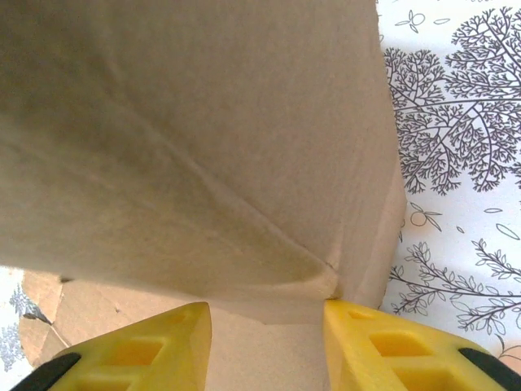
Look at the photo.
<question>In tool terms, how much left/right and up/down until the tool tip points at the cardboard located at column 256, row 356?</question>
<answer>left 0.2 inches and down 3.6 inches</answer>
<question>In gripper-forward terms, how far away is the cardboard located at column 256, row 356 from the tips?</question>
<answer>2.3 inches</answer>
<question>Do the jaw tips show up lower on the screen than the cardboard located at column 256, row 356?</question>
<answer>no</answer>
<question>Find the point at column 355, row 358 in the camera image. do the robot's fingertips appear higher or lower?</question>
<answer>higher</answer>
